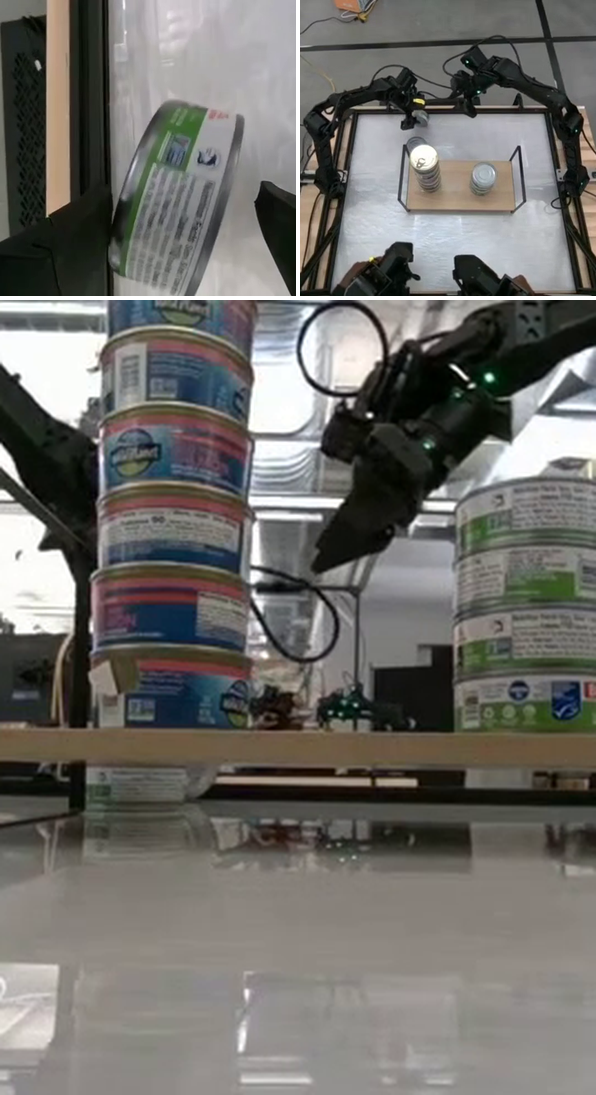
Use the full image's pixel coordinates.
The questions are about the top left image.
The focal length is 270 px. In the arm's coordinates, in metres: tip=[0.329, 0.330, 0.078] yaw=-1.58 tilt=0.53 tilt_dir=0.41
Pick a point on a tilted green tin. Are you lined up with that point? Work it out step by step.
Tilted green tin: at (176, 201)
Where the gripper would land: (183, 197)
Gap right in the picture ≈ 0.001 m
Gap up in the picture ≈ 0.000 m
Picture right, in the arm's axes = (cos(yaw), sin(yaw)) = (cos(-1.58), sin(-1.58)) = (-0.009, -1.000)
Picture up, in the arm's axes = (-sin(yaw), cos(yaw)) = (1.000, -0.009)
Move = gap right × picture right + gap up × picture up = 0.001 × (-0.009, -1.000) + 0.000 × (1.000, -0.009) = (0.000, -0.001) m
New position = tip + move = (0.329, 0.330) + (0.000, -0.001) = (0.329, 0.329) m
Distance to move = √(0.000² + (-0.001)²) = 0.001 m
Lined up (within 0.02 m)? 0.001 < 0.02, so yes
